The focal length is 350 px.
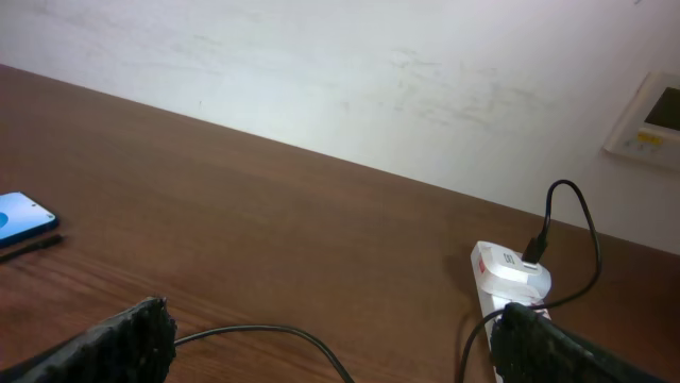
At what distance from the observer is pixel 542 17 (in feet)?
1.615

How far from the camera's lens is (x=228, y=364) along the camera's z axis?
0.258 m

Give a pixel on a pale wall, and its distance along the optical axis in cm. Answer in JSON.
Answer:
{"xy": [318, 73], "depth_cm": 58.3}

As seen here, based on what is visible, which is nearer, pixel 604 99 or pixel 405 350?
pixel 405 350

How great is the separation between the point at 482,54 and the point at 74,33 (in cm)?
71.7

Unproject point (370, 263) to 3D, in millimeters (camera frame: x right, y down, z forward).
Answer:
(38, 84, 399)

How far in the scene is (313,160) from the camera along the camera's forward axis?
611 millimetres

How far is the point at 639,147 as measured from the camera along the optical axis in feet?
1.747

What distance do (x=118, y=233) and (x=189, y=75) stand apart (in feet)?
1.230

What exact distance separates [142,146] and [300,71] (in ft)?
0.906

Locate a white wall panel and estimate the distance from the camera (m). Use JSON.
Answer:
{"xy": [648, 117], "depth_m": 0.513}

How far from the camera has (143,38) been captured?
1.999 ft

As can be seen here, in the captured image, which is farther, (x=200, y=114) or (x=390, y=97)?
(x=200, y=114)

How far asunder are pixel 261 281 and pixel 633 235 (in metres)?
0.658

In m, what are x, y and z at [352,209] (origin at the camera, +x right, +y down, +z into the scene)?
(0.022, 0.027, 0.497)

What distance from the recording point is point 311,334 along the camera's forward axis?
29.8 centimetres

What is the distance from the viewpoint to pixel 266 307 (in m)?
0.311

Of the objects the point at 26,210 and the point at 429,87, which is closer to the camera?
the point at 26,210

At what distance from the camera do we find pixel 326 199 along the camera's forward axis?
50.2 centimetres
